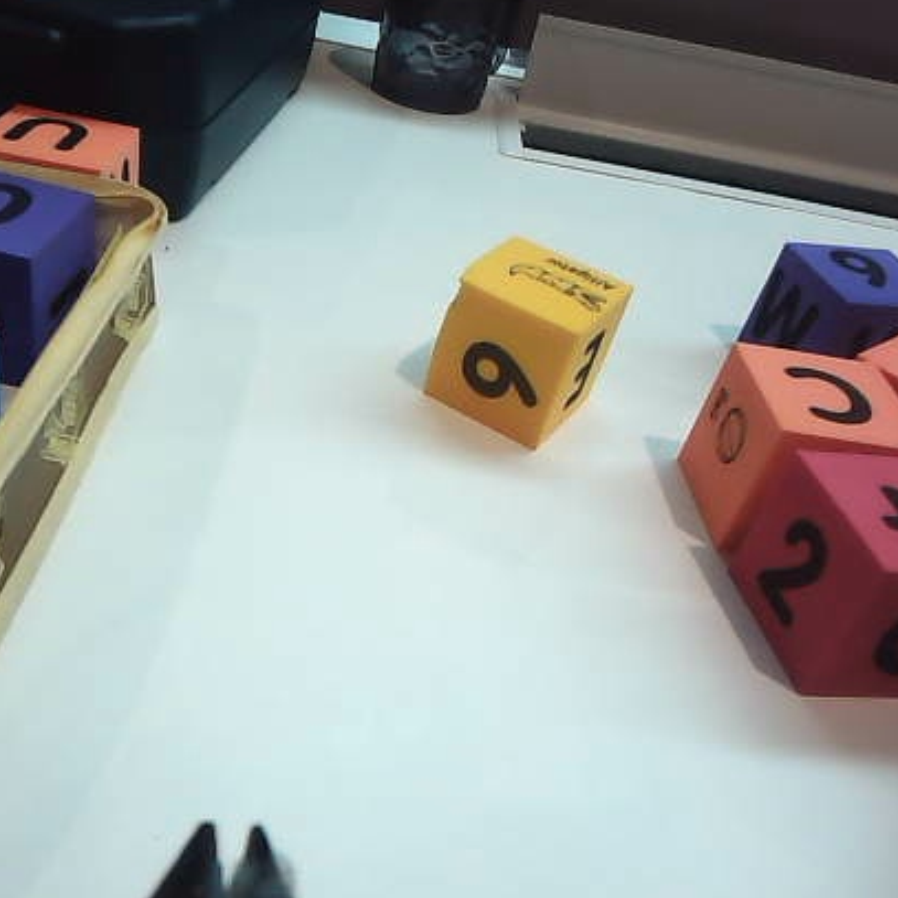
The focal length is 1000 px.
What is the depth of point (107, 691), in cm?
24.9
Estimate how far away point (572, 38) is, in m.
0.649
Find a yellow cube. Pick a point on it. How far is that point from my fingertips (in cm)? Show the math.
Where the fingertips would meet: pixel (227, 865), depth ≈ 9.5 cm
Yellow cube: pixel (535, 316), depth ≈ 33.6 cm
Ahead = object depth - fingertip depth = 33.6 - 9.5 = 24.1 cm
Right of the fingertips ≈ 8.0 cm
Down from the fingertips ≈ -8.7 cm
Total distance = sqrt(ahead^2 + right^2 + down^2) = sqrt(24.1^2 + 8.0^2 + (-8.7)^2) = 26.8 cm
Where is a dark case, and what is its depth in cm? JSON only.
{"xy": [177, 31], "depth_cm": 40.3}
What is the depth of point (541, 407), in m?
0.351
